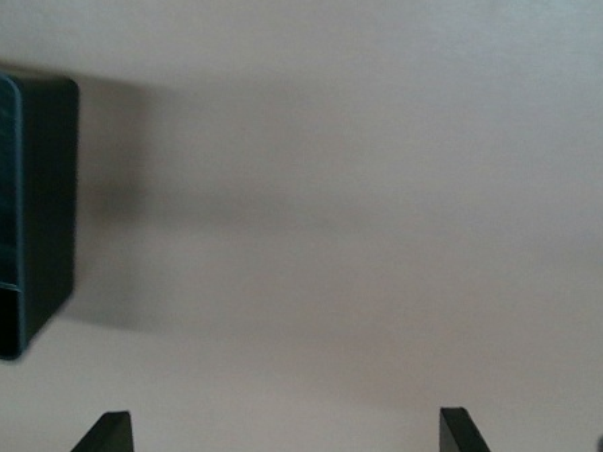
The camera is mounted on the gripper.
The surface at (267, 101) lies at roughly 451 mm from the camera.
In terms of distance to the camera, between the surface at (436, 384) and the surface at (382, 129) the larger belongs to the surface at (436, 384).
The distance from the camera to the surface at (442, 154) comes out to 448 mm.
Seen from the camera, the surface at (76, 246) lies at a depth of 518 mm.
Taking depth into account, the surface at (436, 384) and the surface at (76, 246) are 385 mm apart.
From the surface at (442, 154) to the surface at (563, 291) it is 176 mm.
